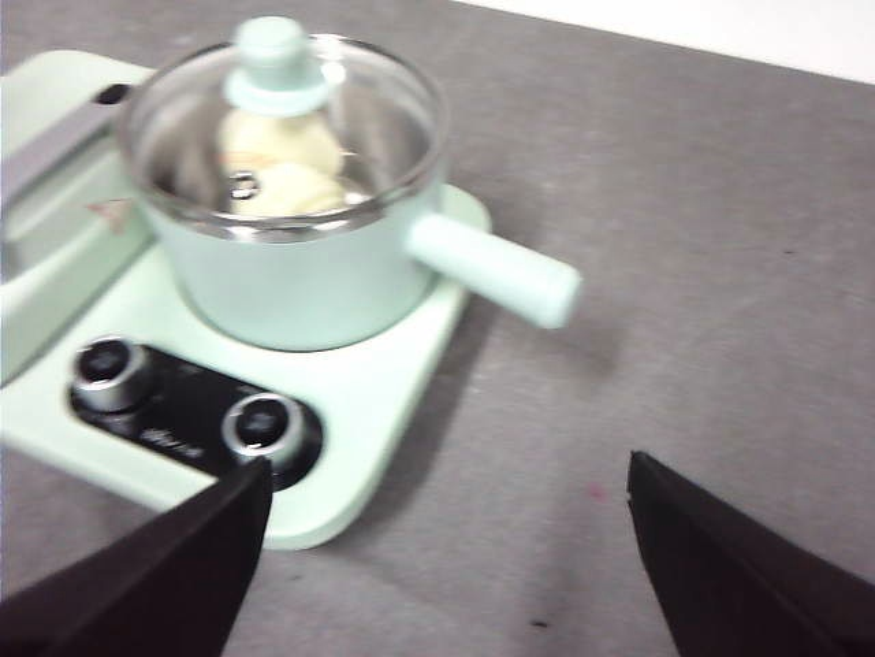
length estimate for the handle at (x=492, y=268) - 86 mm.
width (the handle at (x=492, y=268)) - 28 mm.
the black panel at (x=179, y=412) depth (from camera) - 299 mm.
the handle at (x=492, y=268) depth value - 282 mm.
